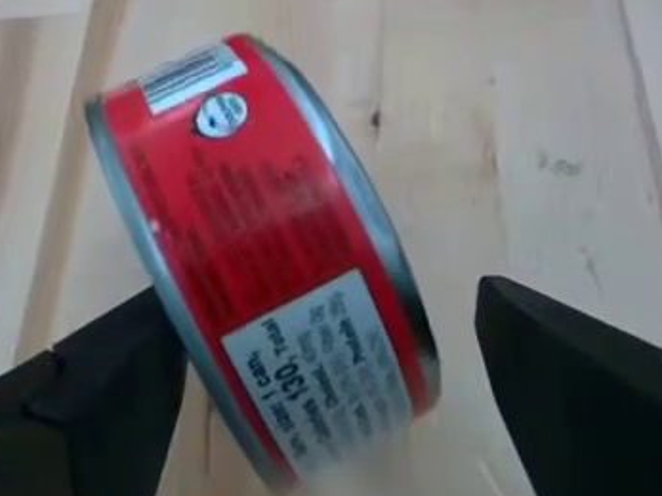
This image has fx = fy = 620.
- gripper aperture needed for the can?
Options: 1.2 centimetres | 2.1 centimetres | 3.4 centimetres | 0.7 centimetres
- 3.4 centimetres
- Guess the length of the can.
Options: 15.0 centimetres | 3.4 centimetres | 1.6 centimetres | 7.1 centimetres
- 7.1 centimetres
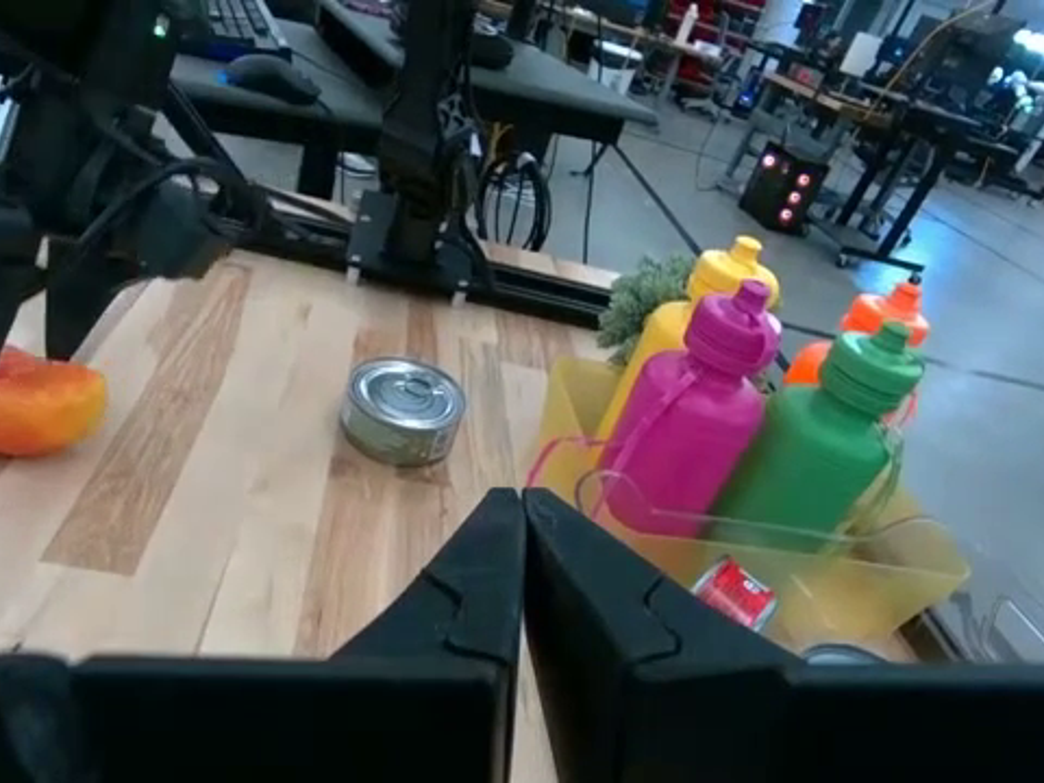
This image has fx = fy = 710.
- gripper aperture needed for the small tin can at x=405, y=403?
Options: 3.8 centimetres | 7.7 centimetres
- 7.7 centimetres
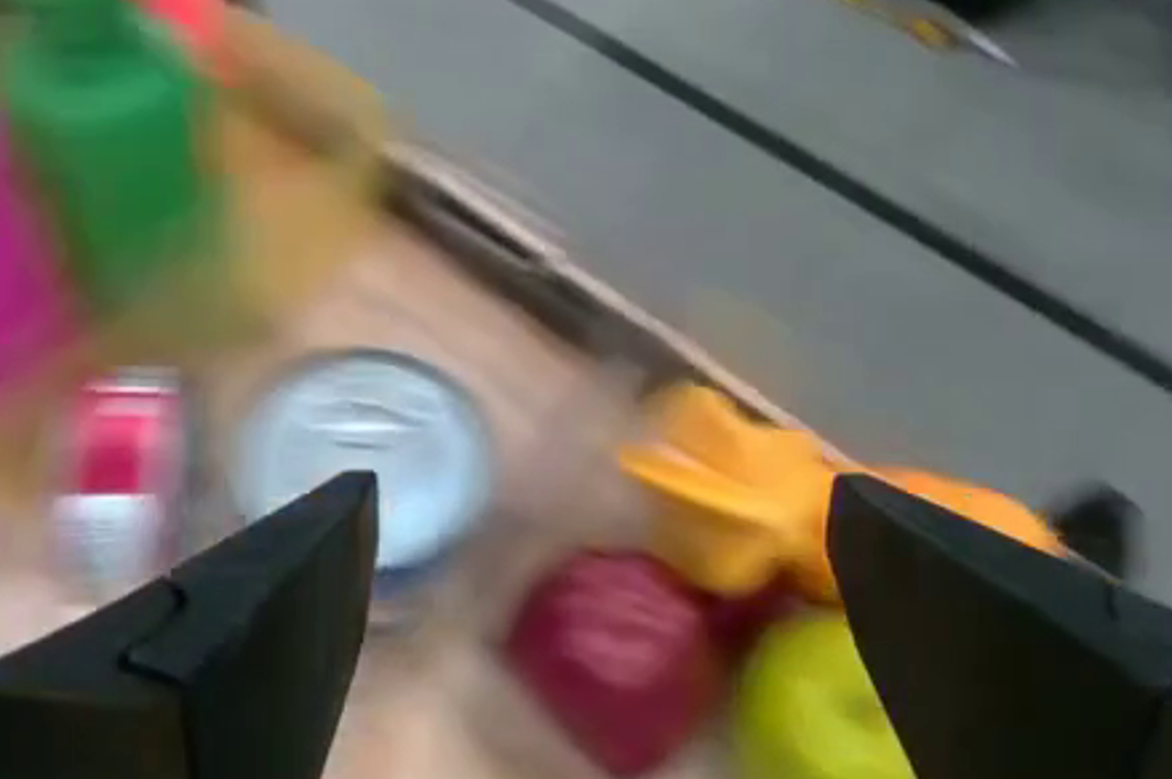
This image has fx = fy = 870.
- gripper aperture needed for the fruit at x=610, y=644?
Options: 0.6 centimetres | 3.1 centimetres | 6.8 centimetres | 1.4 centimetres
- 6.8 centimetres
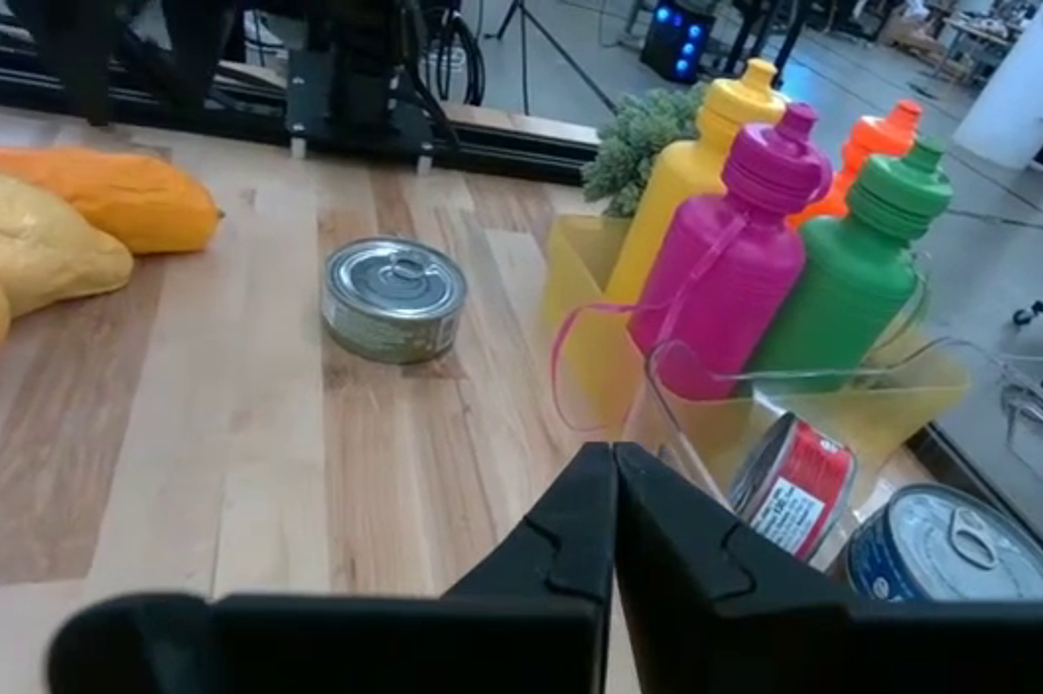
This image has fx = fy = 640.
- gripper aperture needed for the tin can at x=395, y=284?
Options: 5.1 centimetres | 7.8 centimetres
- 7.8 centimetres
